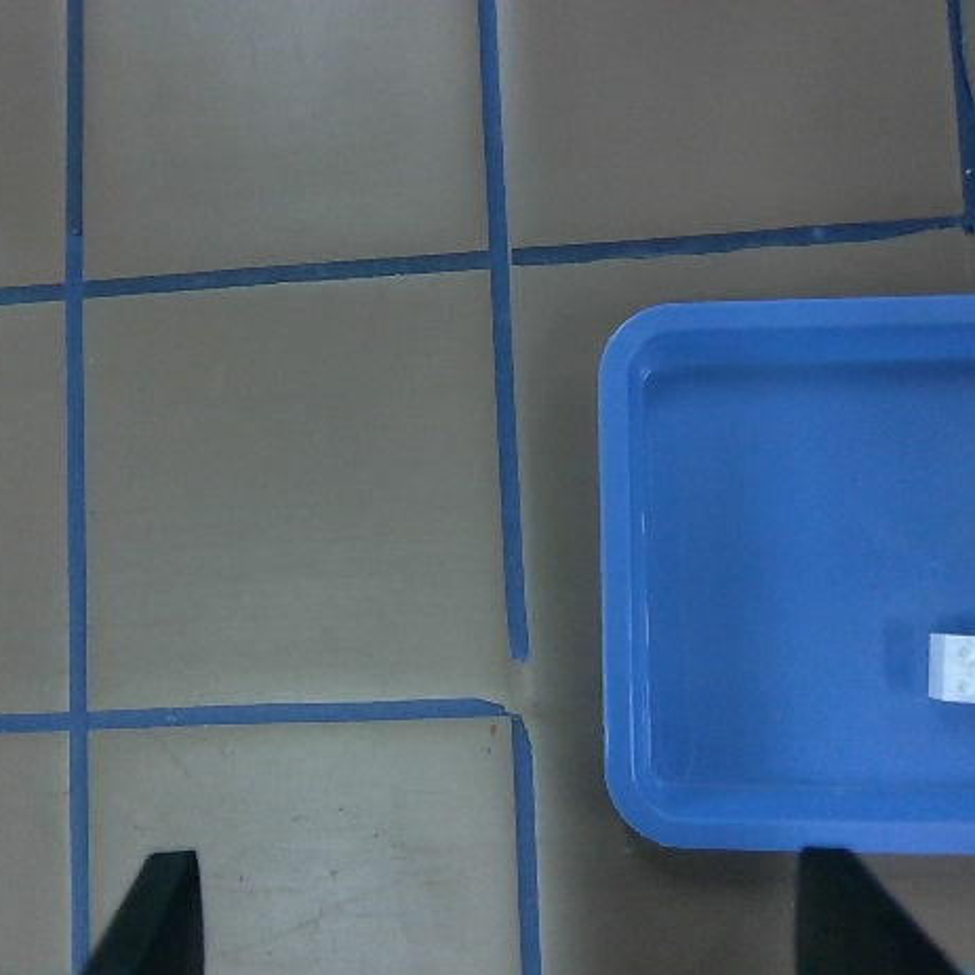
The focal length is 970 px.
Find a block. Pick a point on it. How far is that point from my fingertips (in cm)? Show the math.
Where the fingertips would meet: pixel (504, 859), depth ≈ 16.0 cm
Block: pixel (967, 664), depth ≈ 46.8 cm
Forward = object depth - fingertip depth = 46.8 - 16.0 = 30.8 cm
Right of the fingertips ≈ 24.6 cm
Down from the fingertips ≈ 1.9 cm
Total distance = sqrt(forward^2 + right^2 + down^2) = sqrt(30.8^2 + 24.6^2 + 1.9^2) = 39.5 cm
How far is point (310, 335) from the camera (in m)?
0.54
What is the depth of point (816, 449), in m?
0.50
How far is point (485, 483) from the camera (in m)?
0.52
